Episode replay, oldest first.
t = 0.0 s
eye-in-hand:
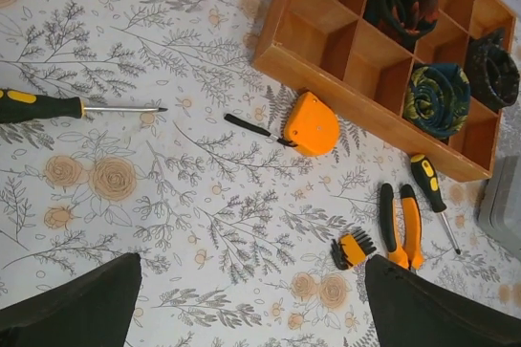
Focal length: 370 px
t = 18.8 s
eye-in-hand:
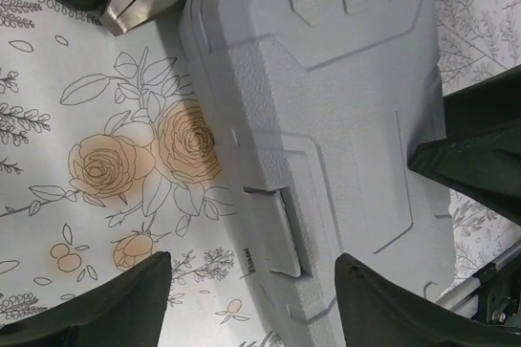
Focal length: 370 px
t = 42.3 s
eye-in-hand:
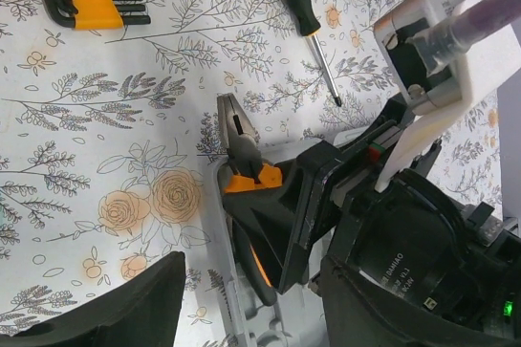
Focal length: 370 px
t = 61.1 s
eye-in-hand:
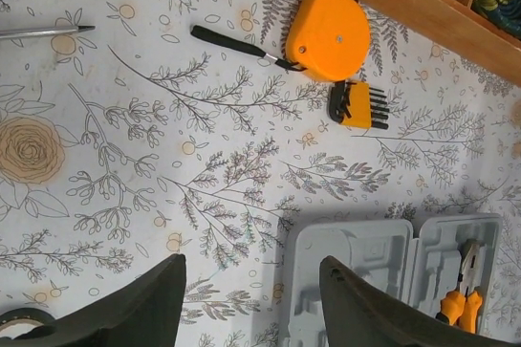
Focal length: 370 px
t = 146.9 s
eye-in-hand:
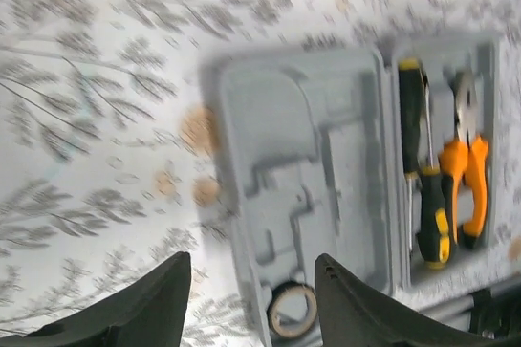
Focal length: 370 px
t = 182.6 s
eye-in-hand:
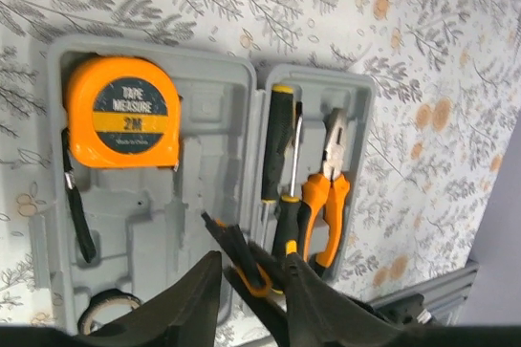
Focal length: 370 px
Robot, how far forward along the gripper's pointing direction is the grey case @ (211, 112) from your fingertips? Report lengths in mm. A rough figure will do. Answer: approximately 129 mm
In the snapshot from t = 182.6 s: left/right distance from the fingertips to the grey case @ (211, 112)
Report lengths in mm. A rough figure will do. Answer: left: 29 mm
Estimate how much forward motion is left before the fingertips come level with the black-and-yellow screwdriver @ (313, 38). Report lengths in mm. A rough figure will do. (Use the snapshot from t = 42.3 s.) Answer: approximately 263 mm
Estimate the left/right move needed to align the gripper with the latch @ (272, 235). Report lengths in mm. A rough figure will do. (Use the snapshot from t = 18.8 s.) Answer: right: 9 mm
